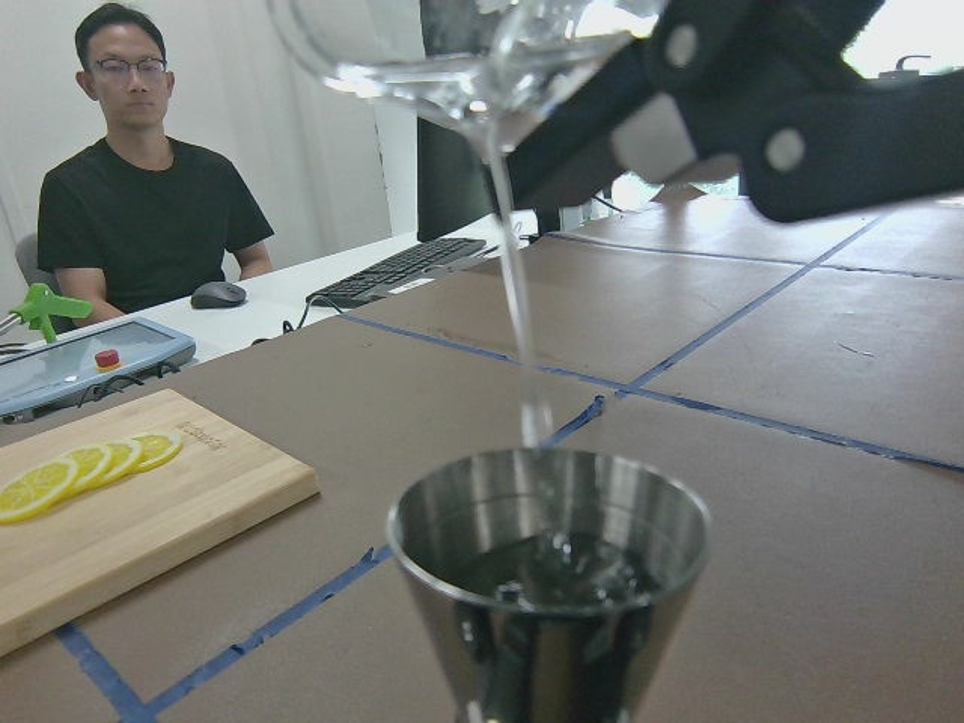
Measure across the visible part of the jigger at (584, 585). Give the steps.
Real size ≈ 3.9 cm
Edges: (408, 585), (692, 585)
Size in the image = 692 − 408 = 284 px
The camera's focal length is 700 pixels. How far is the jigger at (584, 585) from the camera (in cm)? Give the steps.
Distance = focal length × real size / size in the image = 700 × 3.9 / 284 = 9.6 cm
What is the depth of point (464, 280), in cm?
91.6
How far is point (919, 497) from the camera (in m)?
0.39
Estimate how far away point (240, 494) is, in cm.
43.5
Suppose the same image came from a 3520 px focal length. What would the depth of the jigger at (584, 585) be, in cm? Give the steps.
Distance = focal length × real size / size in the image = 3520 × 3.9 / 284 = 48.3 cm
